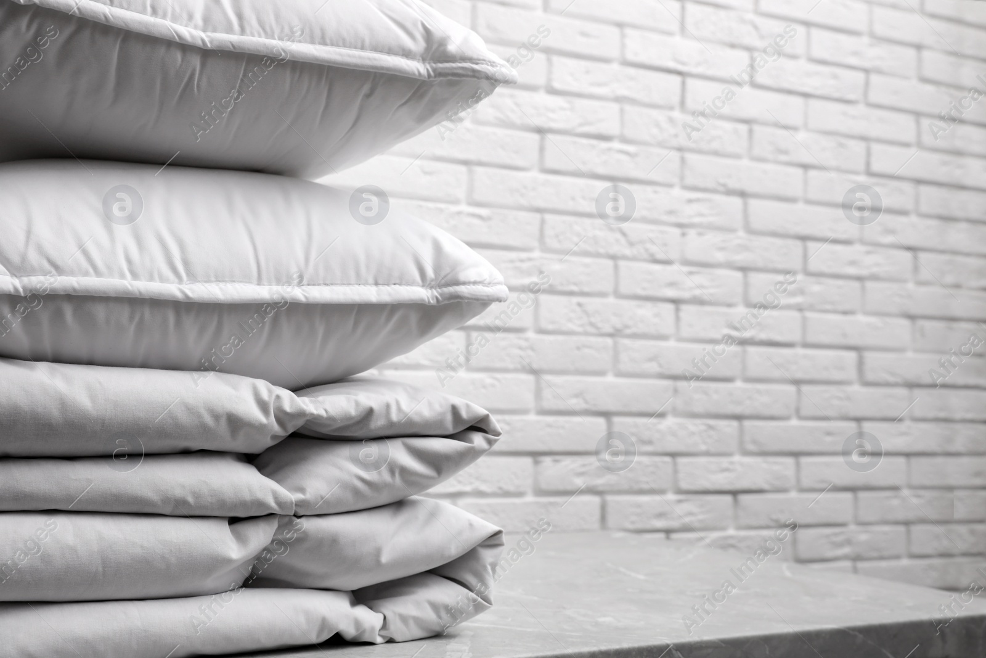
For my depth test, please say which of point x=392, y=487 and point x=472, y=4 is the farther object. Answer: Point x=472, y=4
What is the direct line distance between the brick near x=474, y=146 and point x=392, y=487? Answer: Approx. 0.78 metres
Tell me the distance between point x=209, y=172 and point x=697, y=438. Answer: Approx. 1.00 metres
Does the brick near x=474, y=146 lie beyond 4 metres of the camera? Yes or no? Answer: No
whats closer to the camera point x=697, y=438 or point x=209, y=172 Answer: Point x=209, y=172
